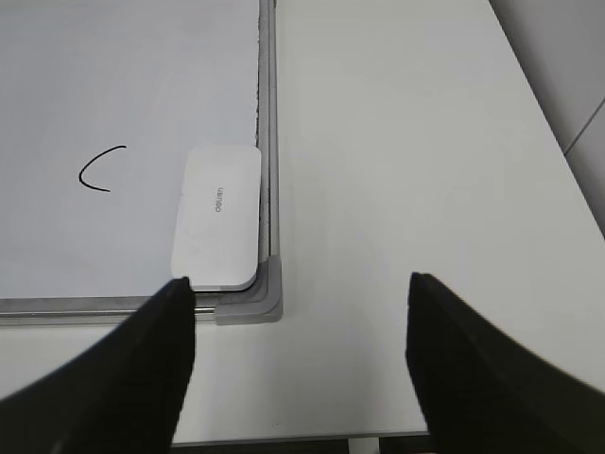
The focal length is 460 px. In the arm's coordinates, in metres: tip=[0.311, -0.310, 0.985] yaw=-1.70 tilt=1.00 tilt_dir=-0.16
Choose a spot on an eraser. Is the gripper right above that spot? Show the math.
Eraser: pixel (219, 216)
Going straight down, the gripper lands at: (279, 428)
Offset right in the picture ≈ -0.048 m
Offset up in the picture ≈ 0.143 m
Picture right, in the arm's axes = (cos(yaw), sin(yaw)) = (cos(-1.70), sin(-1.70)) = (-0.129, -0.992)
Picture up, in the arm's axes = (-sin(yaw), cos(yaw)) = (0.992, -0.129)
Move = offset right × picture right + offset up × picture up = -0.048 × (-0.129, -0.992) + 0.143 × (0.992, -0.129) = (0.148, 0.029) m
New position = tip + move = (0.311, -0.310) + (0.148, 0.029) = (0.459, -0.281) m
Length of the move = √(0.148² + 0.029²) = 0.151 m
Lined up (within 0.02 m)? 0.151 ≥ 0.02, so no
